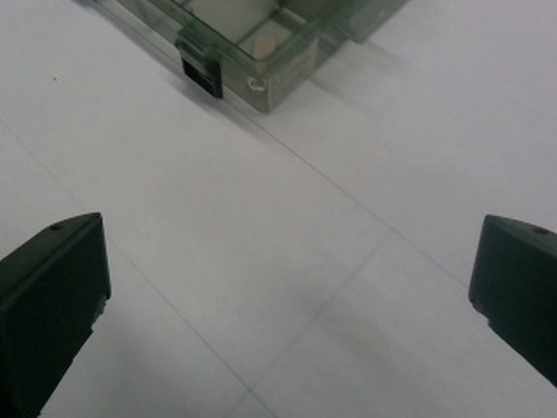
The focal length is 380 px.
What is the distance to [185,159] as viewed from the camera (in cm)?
18.9

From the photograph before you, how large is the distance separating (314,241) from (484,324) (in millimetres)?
78

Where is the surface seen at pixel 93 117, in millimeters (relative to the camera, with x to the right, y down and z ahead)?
(-101, -50, 200)

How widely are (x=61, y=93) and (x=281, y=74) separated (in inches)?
5.08

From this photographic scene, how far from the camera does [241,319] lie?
0.162 m

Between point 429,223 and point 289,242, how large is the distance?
6.4cm

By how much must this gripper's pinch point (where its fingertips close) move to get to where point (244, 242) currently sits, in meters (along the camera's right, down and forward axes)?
(-0.017, 0.009, 0.061)

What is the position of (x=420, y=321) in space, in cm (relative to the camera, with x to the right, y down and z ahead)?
(5.9, 4.7, 16.2)

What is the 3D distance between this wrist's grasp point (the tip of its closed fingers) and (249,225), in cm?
6.6

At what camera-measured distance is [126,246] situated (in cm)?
17.4

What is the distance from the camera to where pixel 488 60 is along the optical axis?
0.209 metres

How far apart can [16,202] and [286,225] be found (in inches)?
5.40

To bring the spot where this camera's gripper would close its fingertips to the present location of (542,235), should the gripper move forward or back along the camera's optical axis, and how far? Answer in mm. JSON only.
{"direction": "back", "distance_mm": 31}

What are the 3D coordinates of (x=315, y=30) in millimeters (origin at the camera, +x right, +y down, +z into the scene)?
(16, -80, 170)

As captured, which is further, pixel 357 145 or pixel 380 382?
pixel 357 145

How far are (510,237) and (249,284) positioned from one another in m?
0.108

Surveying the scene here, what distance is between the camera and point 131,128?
0.197m

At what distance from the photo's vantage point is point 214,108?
0.200 meters

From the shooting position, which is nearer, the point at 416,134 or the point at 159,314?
the point at 159,314

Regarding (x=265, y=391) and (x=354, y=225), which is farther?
(x=354, y=225)

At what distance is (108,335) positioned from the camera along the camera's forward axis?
0.160m

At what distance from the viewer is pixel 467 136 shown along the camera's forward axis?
19.3 centimetres

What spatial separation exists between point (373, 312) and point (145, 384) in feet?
0.328

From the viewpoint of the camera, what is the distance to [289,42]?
16.3cm

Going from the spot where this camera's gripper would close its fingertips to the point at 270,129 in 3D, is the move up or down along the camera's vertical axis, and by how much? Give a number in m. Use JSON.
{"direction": "up", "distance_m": 0.047}
